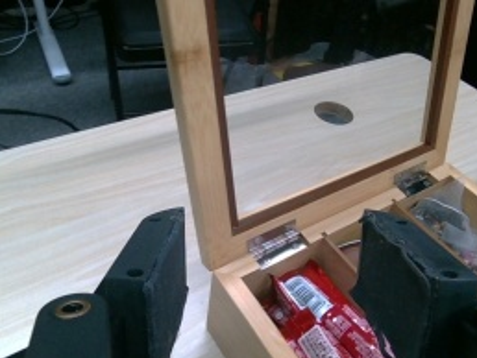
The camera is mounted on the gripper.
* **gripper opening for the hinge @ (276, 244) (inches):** 0.8
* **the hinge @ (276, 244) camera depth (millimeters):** 256
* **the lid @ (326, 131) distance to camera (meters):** 0.259
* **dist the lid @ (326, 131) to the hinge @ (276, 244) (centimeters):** 8.0
